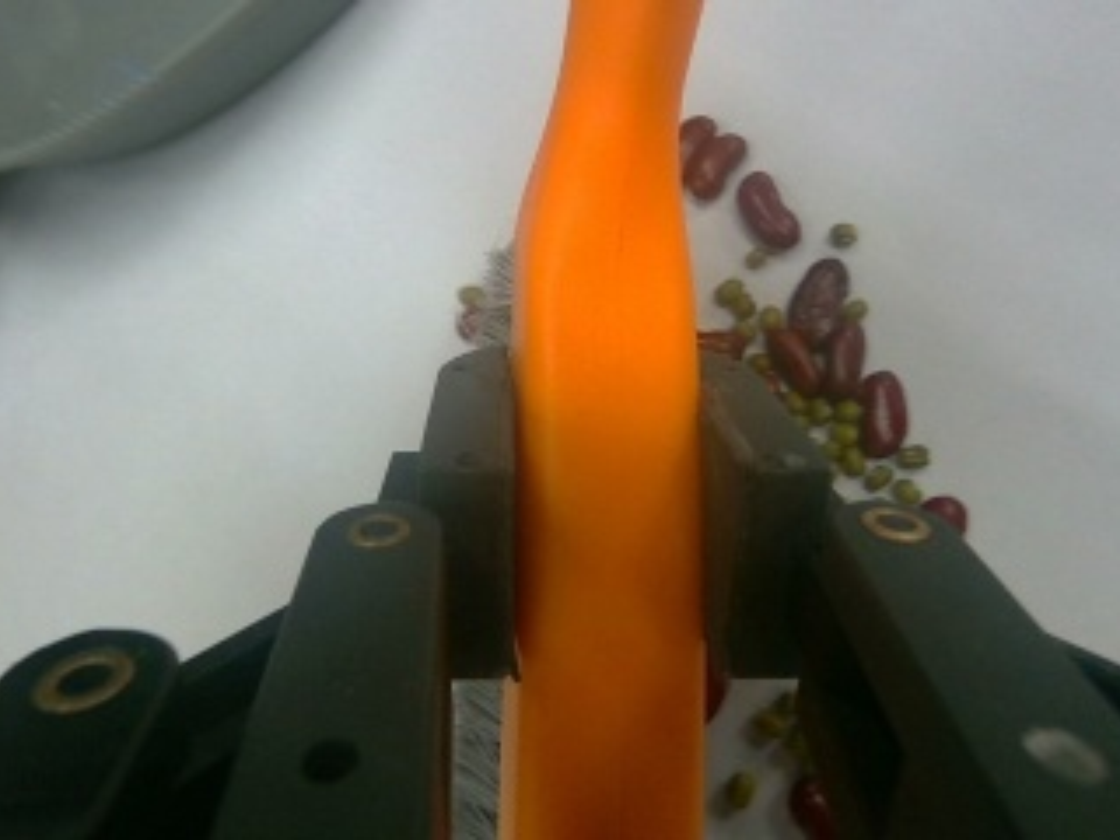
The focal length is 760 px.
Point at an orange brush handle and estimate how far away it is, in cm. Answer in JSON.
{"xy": [603, 740], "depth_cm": 8.4}
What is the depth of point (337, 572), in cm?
6.7
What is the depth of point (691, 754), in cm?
8.6
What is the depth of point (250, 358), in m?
0.186
